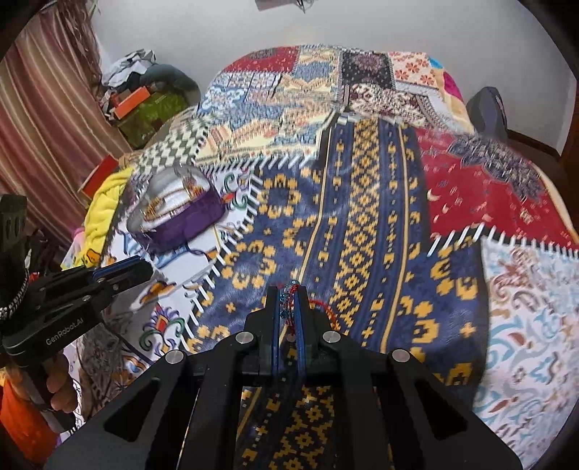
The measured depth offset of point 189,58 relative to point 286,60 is sixty centimetres.
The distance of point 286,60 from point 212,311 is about seventy-two centimetres.
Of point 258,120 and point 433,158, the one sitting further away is point 258,120.
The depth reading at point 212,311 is fifteen centimetres.
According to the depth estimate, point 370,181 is eighteen centimetres from the camera.
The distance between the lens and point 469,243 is nine centimetres.
